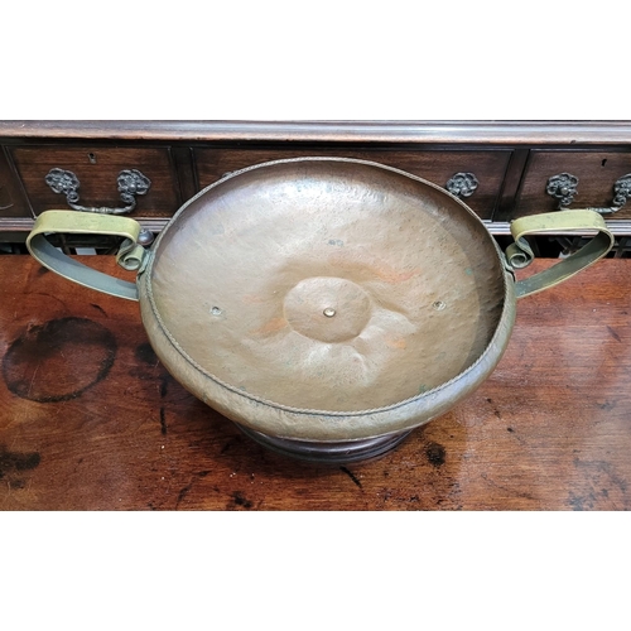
How long would the drawer front seen at column 391, row 158 be if I held it up to a ruler?
A) 0.485 m B) 0.339 m
B)
Length of the copper bowl (longest side)?
A) 0.551 m B) 0.319 m
A)
how far away is the bowl foot from the camera in this shot
A) 1.097 m B) 0.573 m C) 2.100 m D) 0.299 m
A)
